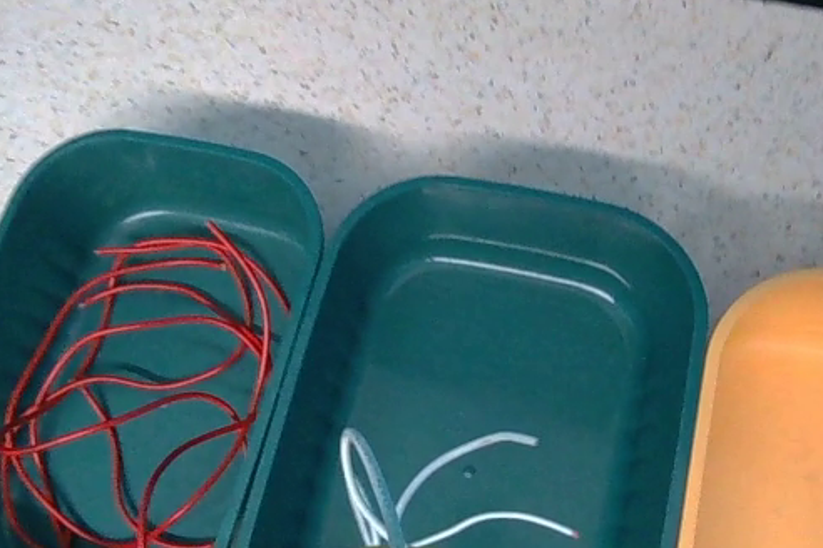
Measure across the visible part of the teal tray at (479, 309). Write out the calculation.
Actual span ≈ 16.4 cm
Opposite edges: (285, 382), (690, 439)
Span in the image = sqrt((690 - 285)^2 + (439 - 382)^2) = 409 px
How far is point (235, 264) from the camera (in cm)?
36.3
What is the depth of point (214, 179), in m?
0.338
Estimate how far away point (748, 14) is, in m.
0.374
